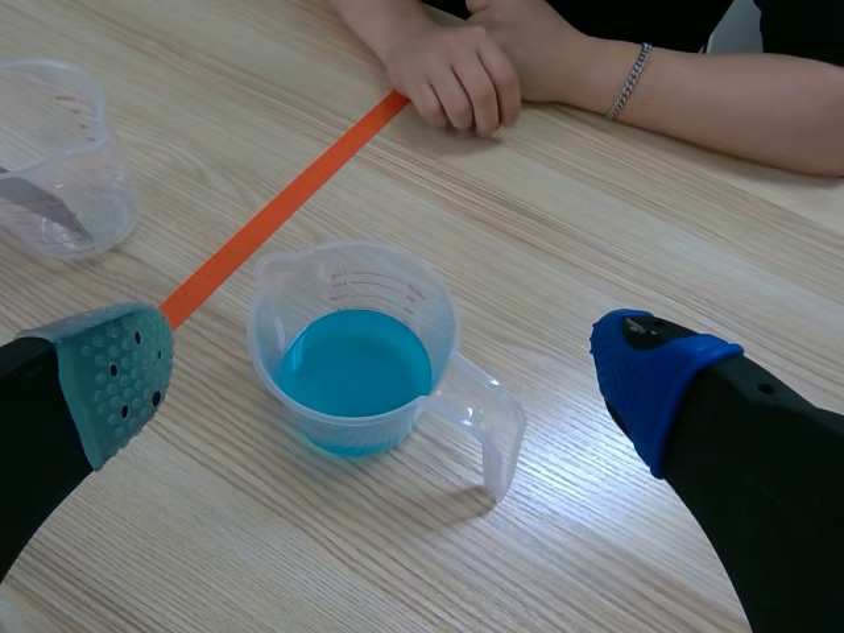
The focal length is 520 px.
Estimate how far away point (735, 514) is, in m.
0.077
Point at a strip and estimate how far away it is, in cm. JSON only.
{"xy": [186, 300], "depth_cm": 32.3}
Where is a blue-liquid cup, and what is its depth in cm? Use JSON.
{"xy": [323, 280], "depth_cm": 26.3}
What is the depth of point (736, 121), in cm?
42.2
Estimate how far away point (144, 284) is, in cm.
32.6
